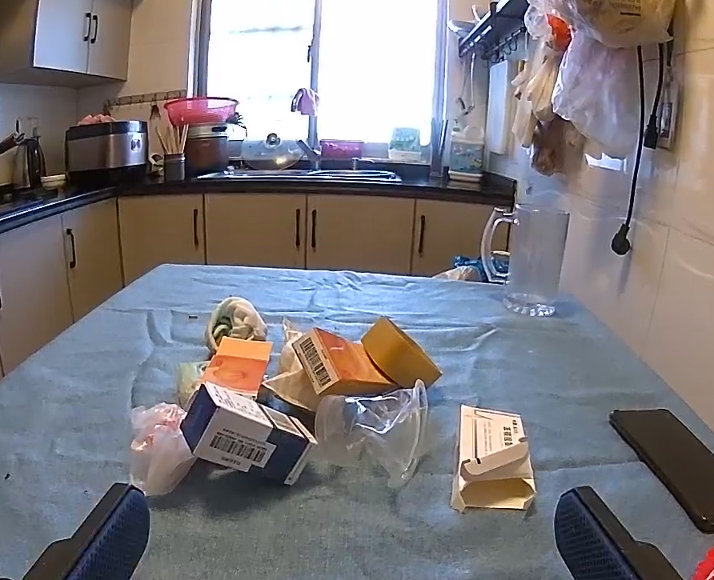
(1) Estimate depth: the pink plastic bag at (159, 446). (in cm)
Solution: 26.5 cm.
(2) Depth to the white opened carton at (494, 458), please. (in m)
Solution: 0.285 m, roughly.
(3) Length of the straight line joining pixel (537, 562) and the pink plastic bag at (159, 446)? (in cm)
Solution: That's roughly 23.4 cm.
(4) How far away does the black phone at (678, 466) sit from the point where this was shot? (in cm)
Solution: Around 31.0 cm.
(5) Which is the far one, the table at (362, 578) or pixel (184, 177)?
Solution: Pixel (184, 177) is deeper.
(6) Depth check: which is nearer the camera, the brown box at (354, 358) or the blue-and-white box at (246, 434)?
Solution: The blue-and-white box is in front.
